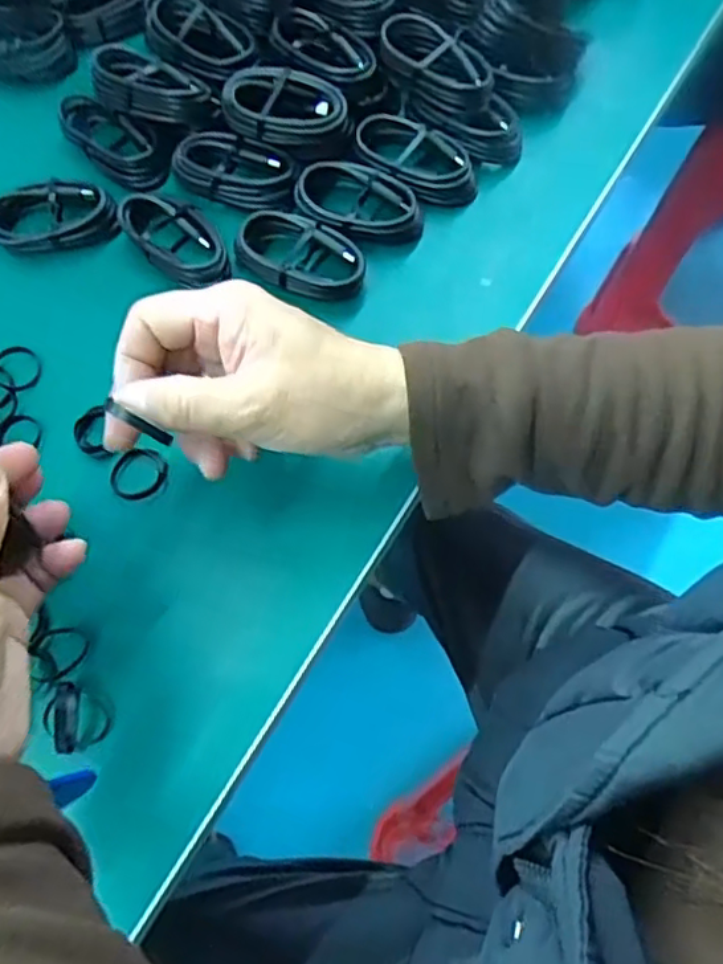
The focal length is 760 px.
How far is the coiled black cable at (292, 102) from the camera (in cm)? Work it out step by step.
Endpoints: (221, 95), (349, 120)
Real span ≈ 7.3 cm
Span in pixels = sqrt((349 - 221)^2 + (120 - 95)^2) = 130 px
Distance = focal length * real span / span in pixels = 760 * 7.3 / 130 = 42.7 cm
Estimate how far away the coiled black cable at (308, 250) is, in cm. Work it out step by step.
Endpoints: (240, 229), (363, 284)
Real span ≈ 7.3 cm
Span in pixels = sqrt((363 - 240)^2 + (284 - 229)^2) = 135 px
Distance = focal length * real span / span in pixels = 760 * 7.3 / 135 = 41.1 cm
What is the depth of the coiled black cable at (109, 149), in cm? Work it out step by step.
Endpoints: (59, 117), (169, 173)
Real span ≈ 7.3 cm
Span in pixels = sqrt((169 - 59)^2 + (173 - 117)^2) = 123 px
Distance = focal length * real span / span in pixels = 760 * 7.3 / 123 = 45.1 cm
